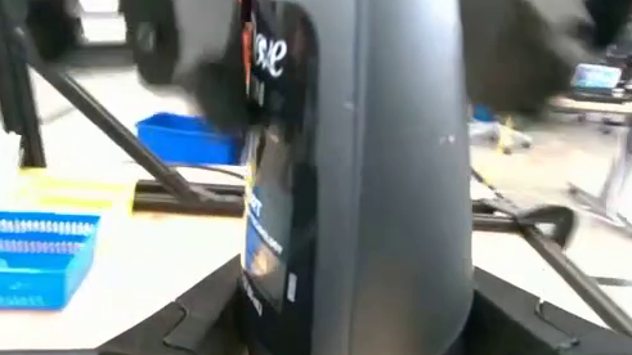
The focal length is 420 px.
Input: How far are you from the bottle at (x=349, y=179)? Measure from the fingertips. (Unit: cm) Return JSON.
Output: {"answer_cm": 5.1}
